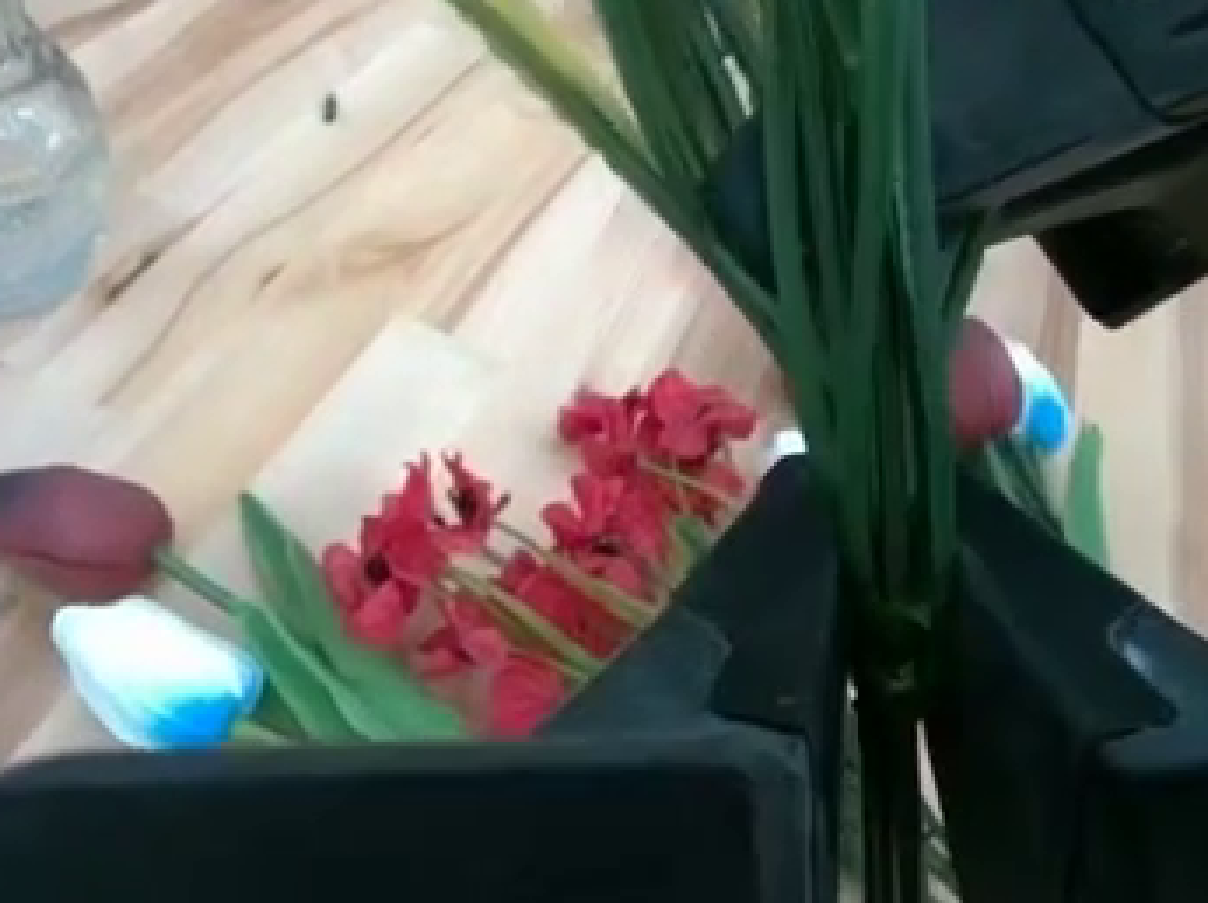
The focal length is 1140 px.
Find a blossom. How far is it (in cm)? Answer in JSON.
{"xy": [166, 677], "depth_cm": 26.1}
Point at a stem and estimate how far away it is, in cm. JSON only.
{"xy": [173, 565], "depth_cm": 31.3}
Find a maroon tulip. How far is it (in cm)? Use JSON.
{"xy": [71, 523], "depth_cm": 29.0}
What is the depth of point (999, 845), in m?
0.07
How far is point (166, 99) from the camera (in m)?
0.45
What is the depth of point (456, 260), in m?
0.44
